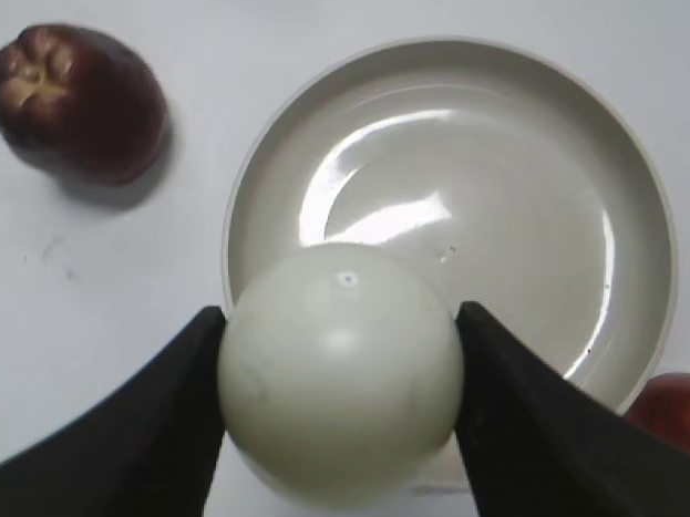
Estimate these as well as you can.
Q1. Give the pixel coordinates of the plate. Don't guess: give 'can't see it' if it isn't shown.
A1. x=611, y=190

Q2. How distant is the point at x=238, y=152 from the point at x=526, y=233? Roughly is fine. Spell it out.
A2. Sixteen centimetres

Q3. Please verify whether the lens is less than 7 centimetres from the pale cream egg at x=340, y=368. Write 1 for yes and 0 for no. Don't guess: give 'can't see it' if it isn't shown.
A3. 0

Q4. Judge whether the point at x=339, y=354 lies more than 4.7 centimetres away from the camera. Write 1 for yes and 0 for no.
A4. 1

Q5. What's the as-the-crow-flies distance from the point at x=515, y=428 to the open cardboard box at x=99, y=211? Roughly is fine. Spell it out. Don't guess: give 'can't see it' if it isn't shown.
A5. can't see it

